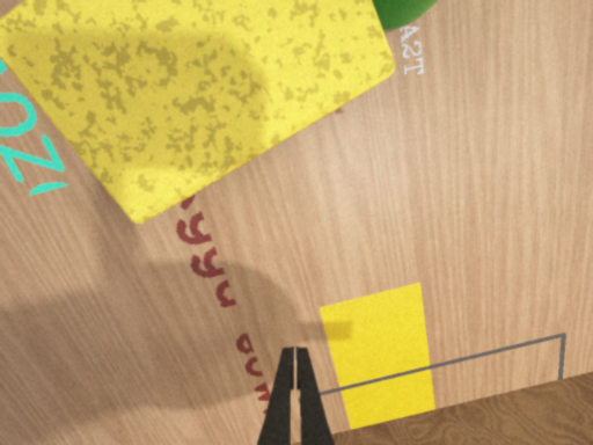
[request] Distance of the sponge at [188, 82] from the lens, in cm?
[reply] 7.4cm
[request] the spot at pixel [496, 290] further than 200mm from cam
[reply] no
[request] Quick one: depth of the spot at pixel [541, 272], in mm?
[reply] 145mm
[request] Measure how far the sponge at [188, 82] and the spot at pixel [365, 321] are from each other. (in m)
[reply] 0.143m
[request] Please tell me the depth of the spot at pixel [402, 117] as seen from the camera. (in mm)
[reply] 116mm
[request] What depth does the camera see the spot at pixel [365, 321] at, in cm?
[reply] 14.8cm
